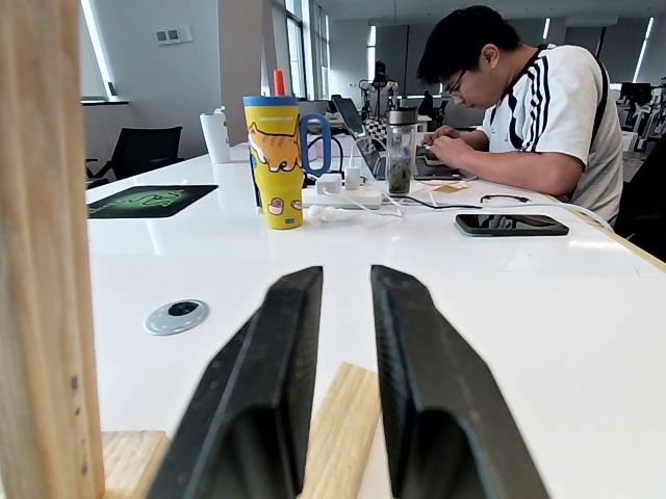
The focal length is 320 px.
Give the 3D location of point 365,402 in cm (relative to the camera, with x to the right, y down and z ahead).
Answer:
(1.8, 9.3, 21.2)

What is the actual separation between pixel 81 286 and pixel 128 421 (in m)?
0.145

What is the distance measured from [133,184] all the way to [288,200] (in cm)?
61.6

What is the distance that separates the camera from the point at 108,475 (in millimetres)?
160

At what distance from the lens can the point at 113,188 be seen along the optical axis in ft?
2.784

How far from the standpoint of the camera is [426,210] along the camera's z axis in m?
0.616

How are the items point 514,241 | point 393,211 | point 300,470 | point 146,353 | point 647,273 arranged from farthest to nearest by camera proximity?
point 393,211, point 514,241, point 647,273, point 146,353, point 300,470

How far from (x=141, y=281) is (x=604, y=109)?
40.36 inches

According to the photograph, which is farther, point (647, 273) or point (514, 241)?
point (514, 241)

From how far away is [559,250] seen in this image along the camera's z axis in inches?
17.48

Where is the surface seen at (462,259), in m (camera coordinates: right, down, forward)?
(0.167, -0.007, 0.429)

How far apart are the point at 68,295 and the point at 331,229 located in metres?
0.449

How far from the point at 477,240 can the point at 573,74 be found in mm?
503

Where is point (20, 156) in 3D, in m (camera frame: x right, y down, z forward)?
(-0.085, -0.029, 0.084)

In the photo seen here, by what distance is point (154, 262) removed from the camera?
441mm

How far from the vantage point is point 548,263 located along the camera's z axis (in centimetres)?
41.0

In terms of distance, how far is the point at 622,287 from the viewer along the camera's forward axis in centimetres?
35.4

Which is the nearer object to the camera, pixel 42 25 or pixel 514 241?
pixel 42 25

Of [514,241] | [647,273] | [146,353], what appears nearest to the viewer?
[146,353]

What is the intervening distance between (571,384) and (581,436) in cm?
4.7

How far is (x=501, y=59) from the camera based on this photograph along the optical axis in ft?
2.683

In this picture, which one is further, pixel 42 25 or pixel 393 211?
pixel 393 211

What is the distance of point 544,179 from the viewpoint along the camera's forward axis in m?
0.679
